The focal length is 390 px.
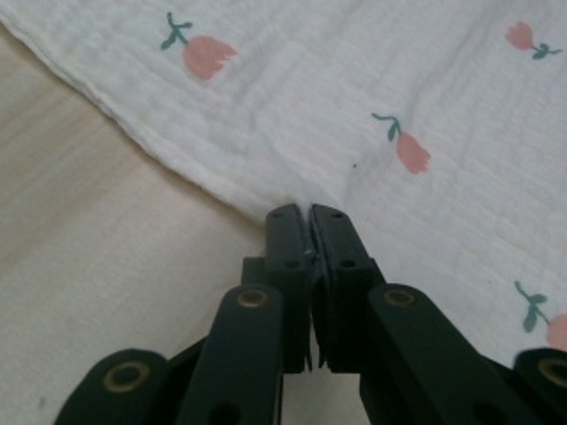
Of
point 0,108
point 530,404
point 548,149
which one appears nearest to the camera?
point 530,404

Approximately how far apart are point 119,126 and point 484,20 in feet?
0.582

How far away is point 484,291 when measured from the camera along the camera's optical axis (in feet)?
0.415

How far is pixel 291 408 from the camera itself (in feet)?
0.328

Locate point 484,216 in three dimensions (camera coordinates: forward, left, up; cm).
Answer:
(14.2, -7.3, -0.2)

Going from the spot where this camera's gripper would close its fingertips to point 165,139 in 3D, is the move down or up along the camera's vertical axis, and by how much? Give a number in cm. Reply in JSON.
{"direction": "up", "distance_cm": 2.7}

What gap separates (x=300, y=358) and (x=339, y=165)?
0.061m

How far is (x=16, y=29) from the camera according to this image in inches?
4.65

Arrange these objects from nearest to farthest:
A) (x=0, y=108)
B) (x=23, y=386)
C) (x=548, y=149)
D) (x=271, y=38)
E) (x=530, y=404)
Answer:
(x=530, y=404)
(x=23, y=386)
(x=0, y=108)
(x=271, y=38)
(x=548, y=149)

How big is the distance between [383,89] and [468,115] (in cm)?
4.5

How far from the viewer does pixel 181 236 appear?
0.105 meters

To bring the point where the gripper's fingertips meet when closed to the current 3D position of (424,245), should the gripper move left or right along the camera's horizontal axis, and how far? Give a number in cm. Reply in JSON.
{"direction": "right", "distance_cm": 3.9}

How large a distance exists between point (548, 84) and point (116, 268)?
0.206 m

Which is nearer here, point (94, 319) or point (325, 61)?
point (94, 319)

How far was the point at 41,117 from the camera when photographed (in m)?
0.111

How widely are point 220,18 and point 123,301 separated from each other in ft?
0.315

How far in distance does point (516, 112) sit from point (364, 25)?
7.9 cm

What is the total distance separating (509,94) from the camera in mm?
177

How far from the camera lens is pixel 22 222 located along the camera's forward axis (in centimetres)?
9.9

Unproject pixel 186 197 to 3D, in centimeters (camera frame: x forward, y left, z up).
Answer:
(9.4, 2.4, 0.4)

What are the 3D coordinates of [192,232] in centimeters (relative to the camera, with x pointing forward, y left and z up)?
(10.5, 2.5, -0.6)

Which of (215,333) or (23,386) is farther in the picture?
(23,386)

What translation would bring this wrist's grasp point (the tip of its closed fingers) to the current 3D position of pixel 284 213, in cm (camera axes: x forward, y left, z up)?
(-2.0, 0.5, 0.7)

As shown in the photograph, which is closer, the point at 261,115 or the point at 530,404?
the point at 530,404

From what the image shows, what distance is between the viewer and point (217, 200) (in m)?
0.095

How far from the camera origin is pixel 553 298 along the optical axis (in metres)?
0.138

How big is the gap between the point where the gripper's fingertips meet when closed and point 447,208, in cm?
5.6
